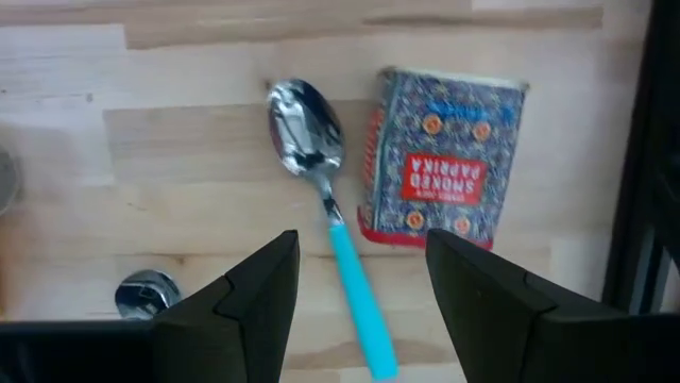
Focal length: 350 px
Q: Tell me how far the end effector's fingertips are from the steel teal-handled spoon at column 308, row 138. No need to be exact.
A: 4 inches
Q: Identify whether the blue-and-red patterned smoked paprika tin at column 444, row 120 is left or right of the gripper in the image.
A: Right
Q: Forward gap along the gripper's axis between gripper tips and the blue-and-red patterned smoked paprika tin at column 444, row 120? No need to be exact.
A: 2 inches
